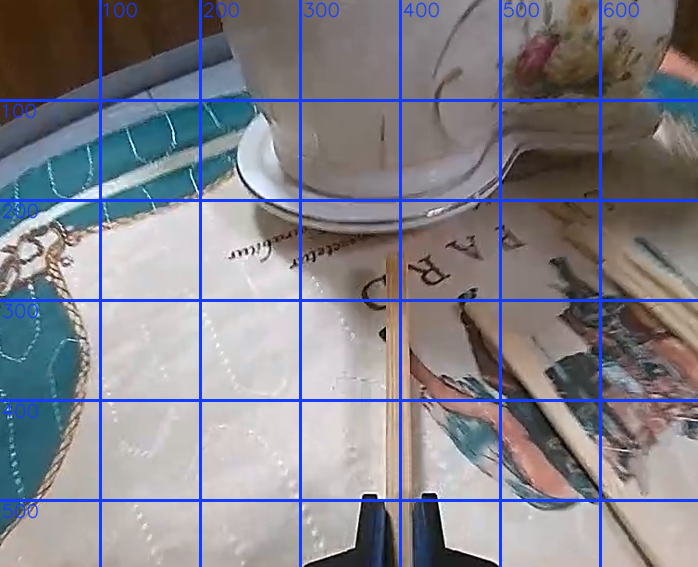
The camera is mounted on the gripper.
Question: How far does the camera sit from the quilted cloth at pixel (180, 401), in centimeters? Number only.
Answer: 16.0

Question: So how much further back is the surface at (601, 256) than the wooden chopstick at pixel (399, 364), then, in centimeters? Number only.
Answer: 3.5

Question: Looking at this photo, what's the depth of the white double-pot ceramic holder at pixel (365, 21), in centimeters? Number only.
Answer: 13.3

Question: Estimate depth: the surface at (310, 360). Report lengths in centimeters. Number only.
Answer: 16.7

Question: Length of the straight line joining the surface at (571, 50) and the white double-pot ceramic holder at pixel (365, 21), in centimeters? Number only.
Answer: 8.2

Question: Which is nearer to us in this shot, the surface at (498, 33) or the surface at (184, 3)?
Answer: surface at (498, 33)

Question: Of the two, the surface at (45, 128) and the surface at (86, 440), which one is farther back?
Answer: surface at (45, 128)

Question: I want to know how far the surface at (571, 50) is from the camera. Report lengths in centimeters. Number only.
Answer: 17.2

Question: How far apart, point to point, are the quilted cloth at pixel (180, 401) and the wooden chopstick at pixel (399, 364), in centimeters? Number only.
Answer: 6.5

